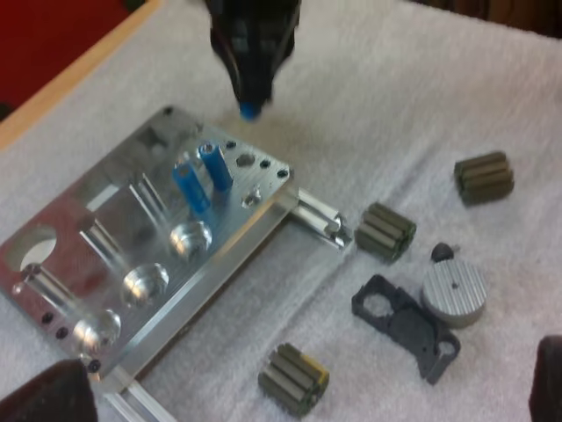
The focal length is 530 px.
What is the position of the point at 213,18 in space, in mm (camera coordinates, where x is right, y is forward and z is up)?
(-44, 306, 115)

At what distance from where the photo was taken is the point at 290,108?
58.9 centimetres

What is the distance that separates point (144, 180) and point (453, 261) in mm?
260

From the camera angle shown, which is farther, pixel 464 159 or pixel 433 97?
pixel 433 97

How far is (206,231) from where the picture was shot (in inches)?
17.69

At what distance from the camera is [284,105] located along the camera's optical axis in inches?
23.38

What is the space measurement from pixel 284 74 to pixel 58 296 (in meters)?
0.349

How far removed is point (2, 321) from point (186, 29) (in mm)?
419

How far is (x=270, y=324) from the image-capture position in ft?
1.476

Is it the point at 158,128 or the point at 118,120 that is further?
the point at 118,120

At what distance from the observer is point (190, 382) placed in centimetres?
43.5

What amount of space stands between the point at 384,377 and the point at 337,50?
0.388 metres

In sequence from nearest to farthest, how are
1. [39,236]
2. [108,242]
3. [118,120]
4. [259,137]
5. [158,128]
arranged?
1. [108,242]
2. [39,236]
3. [158,128]
4. [259,137]
5. [118,120]

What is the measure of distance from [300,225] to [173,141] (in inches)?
5.81

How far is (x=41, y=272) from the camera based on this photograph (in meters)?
0.411

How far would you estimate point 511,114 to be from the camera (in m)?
0.532

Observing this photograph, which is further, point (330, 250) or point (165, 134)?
point (165, 134)

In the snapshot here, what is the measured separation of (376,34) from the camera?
63.4 cm

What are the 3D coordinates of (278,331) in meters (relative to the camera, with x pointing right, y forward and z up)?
(-0.011, 0.445, -0.092)

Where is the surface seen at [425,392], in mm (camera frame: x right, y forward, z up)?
(99, 399, -127)

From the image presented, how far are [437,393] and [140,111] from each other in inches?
17.67

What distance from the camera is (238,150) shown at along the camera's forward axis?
491 mm

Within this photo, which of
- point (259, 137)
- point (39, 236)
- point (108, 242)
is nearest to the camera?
point (108, 242)
